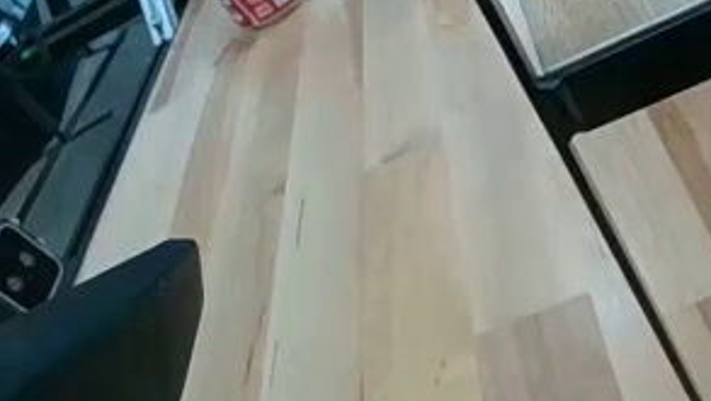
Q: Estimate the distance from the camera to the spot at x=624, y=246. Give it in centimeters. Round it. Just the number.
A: 27
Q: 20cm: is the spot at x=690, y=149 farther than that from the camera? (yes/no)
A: yes
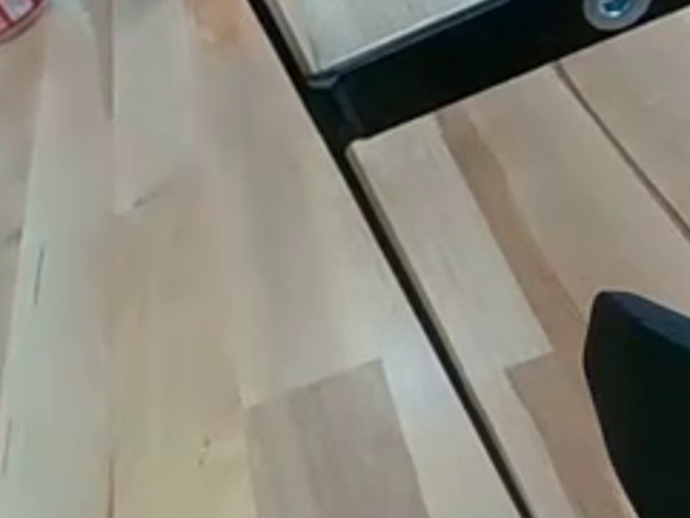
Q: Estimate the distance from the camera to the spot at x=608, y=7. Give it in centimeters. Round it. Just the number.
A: 11
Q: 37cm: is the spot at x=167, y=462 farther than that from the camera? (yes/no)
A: no
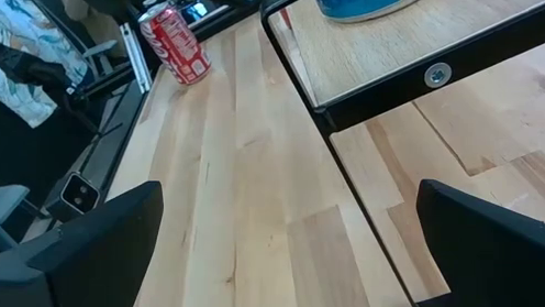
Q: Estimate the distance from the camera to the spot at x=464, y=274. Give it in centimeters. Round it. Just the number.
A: 9
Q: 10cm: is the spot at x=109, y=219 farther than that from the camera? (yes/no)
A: no
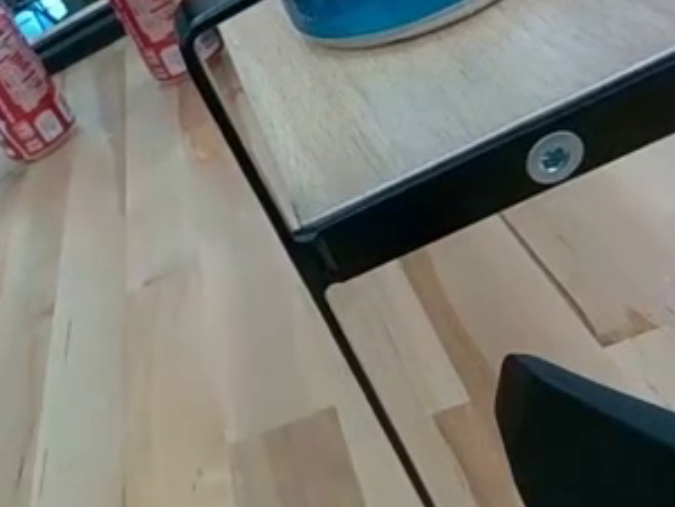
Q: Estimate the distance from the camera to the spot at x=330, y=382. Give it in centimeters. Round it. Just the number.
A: 29
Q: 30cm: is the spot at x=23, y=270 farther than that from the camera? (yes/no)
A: yes
